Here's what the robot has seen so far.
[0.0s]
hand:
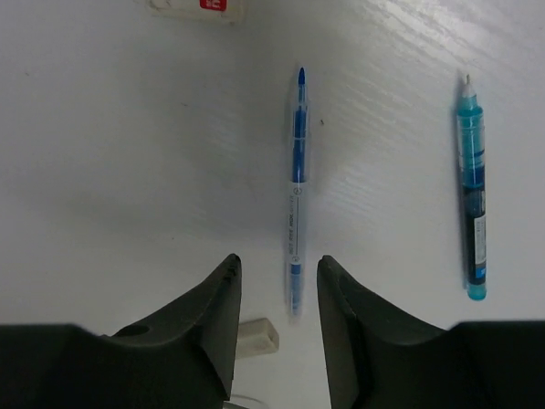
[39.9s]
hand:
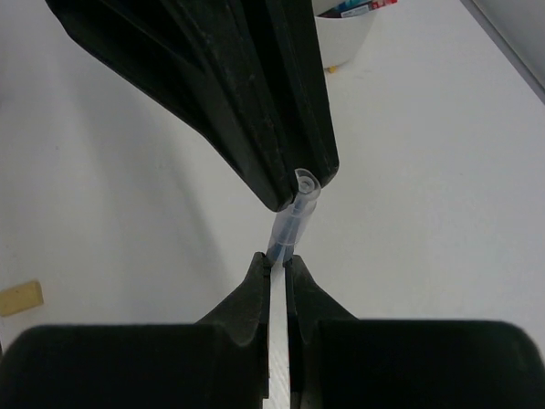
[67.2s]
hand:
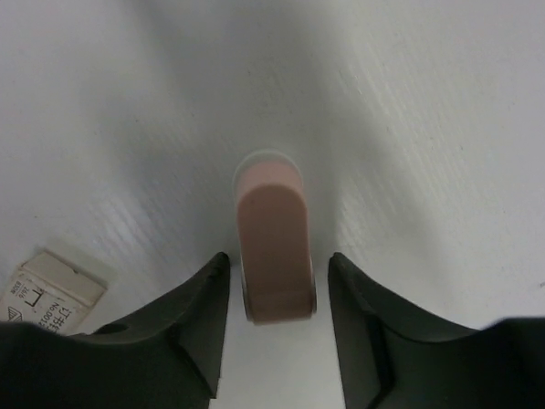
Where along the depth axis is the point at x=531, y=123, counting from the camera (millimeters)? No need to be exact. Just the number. 140
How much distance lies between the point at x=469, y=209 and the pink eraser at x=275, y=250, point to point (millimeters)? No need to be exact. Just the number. 90
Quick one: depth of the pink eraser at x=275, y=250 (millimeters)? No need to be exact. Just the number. 119
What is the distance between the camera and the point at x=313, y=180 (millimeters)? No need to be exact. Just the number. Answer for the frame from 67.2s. 143
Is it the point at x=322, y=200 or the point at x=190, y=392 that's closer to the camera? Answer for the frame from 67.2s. point at x=190, y=392
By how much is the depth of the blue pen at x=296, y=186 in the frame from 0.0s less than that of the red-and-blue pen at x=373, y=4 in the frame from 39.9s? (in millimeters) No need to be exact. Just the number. 206
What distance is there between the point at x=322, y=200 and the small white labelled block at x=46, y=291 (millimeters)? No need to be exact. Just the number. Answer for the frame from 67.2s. 111
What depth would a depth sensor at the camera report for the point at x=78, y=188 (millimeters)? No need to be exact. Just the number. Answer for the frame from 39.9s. 379
